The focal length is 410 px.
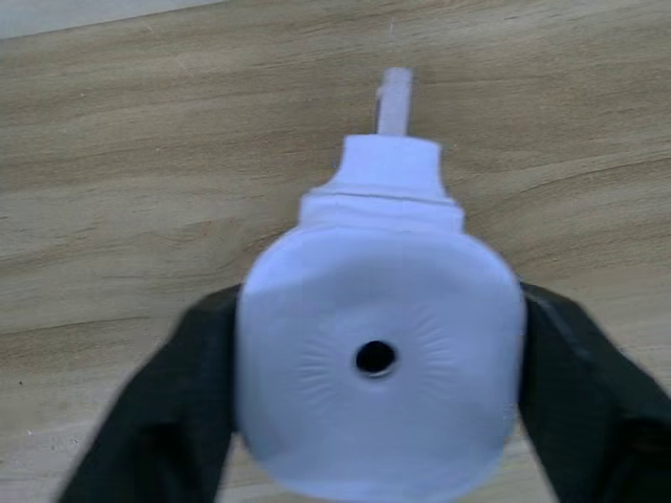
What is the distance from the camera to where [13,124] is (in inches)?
4.41

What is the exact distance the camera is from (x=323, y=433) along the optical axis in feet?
0.261

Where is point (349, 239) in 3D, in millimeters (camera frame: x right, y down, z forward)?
(2, -2, 76)

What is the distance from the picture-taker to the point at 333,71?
0.109 m

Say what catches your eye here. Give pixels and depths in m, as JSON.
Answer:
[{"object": "small white rounded plastic heater", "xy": [377, 356], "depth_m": 0.082}]

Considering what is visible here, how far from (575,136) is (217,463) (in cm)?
11.7

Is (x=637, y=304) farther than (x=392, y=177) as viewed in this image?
Yes

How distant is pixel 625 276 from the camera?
11.3cm

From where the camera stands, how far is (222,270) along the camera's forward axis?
11.2 cm

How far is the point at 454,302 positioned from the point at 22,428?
0.126 meters

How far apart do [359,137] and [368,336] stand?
4.2 cm

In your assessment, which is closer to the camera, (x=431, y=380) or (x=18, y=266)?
(x=431, y=380)

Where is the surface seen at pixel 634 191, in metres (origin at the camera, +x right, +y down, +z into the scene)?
(0.083, -0.017, 0.112)

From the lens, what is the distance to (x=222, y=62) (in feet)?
0.359

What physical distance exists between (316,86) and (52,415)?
0.390 feet

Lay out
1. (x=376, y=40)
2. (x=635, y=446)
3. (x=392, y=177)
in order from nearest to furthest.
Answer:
(x=635, y=446) → (x=392, y=177) → (x=376, y=40)

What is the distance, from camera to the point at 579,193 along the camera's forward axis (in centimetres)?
11.1

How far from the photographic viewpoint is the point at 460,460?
7.8 centimetres
